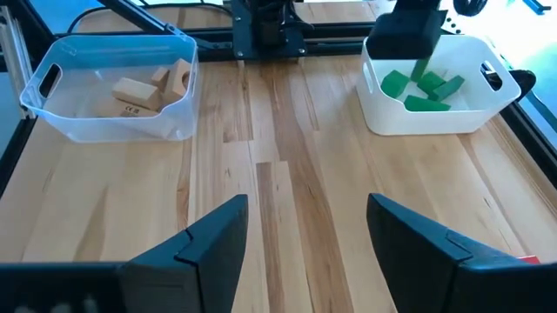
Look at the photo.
Query: Suppose I flip the picture like a mirror. Where does the plain wood block at pixel (132,91) land relative to the green bar block at pixel (395,81): right or left?
Result: right
Query: Which would be the incorrect pick if the instruction was 'take the one on the left in this view', the plain wood block at pixel (132,91) or the green bar block at pixel (395,81)?
Result: the green bar block
Query: Laying a cloth over one half of the frame, left or right, which half leaves the white bin at pixel (96,59) covered?
Result: left
